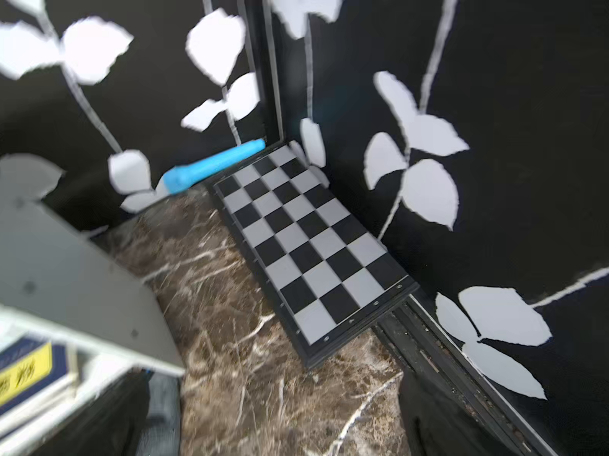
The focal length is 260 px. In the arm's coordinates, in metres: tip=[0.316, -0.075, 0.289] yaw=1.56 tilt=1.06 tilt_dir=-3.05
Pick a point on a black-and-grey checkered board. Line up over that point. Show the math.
Black-and-grey checkered board: pixel (331, 270)
Spot straight below the gripper: (315, 410)
Offset right in the picture ≈ 0.039 m
Offset up in the picture ≈ 0.158 m
Picture right, in the arm's axes = (cos(yaw), sin(yaw)) = (cos(1.56), sin(1.56)) = (0.011, 1.000)
Picture up, in the arm's axes = (-sin(yaw), cos(yaw)) = (-1.000, 0.011)
Move = offset right · picture right + offset up · picture up = 0.039 · (0.011, 1.000) + 0.158 · (-1.000, 0.011) = (-0.158, 0.041) m
Target = tip + move = (0.316, -0.075) + (-0.158, 0.041) = (0.158, -0.034) m
Length of the move = √((-0.158)² + 0.041²) = 0.163 m
Already lined up (within 0.02 m)? 0.163 ≥ 0.02, so no
